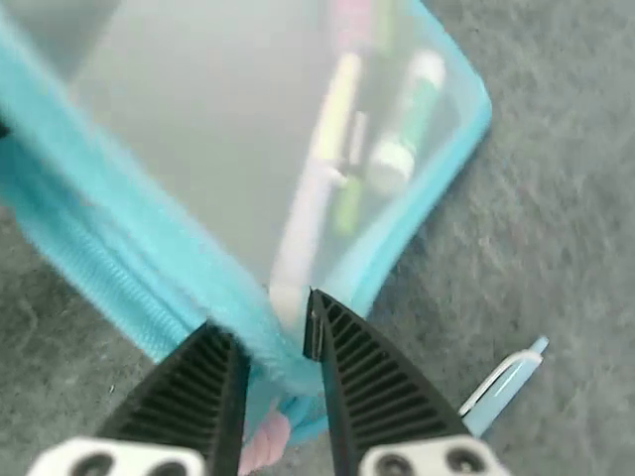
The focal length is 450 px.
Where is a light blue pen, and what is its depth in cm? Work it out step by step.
Position in the image: (501, 381)
Opposite edges: (492, 371), (517, 392)
Size in pixels = sqrt((517 - 492)**2 + (392 - 371)**2) = 33 px
Real size ~ 1.6 cm
Distance = focal length * real size / size in pixels = 450 * 1.6 / 33 = 21.8 cm
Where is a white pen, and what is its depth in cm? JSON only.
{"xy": [319, 189], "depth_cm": 20.4}
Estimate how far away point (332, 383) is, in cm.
10.2
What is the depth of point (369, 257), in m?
0.20
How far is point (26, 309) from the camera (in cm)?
18.8
